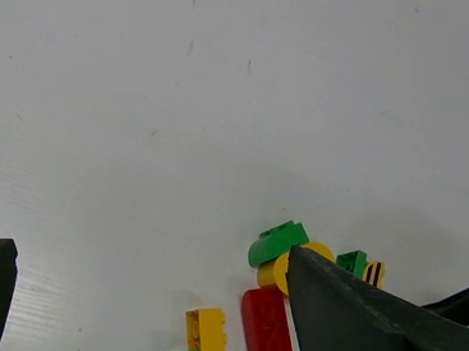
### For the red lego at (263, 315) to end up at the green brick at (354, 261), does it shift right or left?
Right

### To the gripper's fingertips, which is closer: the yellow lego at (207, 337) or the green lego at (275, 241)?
The yellow lego

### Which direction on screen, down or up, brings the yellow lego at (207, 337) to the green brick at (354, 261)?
Up

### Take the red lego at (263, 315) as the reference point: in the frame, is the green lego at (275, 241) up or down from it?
Up

